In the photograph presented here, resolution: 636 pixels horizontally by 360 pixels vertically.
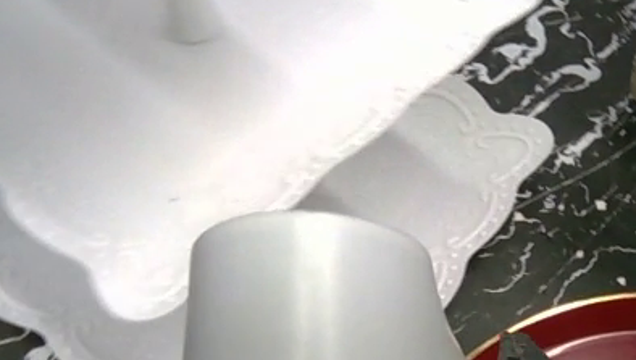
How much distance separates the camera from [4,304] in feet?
1.169

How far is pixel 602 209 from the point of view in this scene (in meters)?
0.379

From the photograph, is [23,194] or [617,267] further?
[617,267]

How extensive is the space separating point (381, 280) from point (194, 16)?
0.702ft

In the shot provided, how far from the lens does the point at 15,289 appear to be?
365mm

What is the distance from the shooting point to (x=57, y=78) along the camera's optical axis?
27.1 cm

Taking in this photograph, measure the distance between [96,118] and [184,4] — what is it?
5.2cm

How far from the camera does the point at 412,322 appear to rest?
3.14 inches

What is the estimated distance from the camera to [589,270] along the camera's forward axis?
1.172 ft

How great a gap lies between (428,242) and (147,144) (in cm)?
16.5

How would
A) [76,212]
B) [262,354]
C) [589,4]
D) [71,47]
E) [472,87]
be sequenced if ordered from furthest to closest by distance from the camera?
[589,4], [472,87], [71,47], [76,212], [262,354]

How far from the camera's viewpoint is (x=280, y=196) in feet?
0.747

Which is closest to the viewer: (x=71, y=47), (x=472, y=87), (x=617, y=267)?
(x=71, y=47)

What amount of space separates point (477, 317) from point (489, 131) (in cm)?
11.1

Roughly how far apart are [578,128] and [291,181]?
24.6 centimetres

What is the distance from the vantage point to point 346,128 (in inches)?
9.58

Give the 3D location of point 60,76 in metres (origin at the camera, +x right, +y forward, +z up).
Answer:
(-0.088, 0.272, 0.035)

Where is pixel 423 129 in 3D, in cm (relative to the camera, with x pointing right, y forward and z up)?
(6.2, 40.9, 2.9)

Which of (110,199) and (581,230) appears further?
(581,230)

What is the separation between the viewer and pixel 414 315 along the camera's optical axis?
0.263 ft

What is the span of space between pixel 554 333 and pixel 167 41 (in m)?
0.214

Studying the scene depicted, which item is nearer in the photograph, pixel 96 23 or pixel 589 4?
pixel 96 23

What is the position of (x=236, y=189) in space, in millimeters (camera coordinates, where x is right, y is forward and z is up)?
(-26, 241, -4)
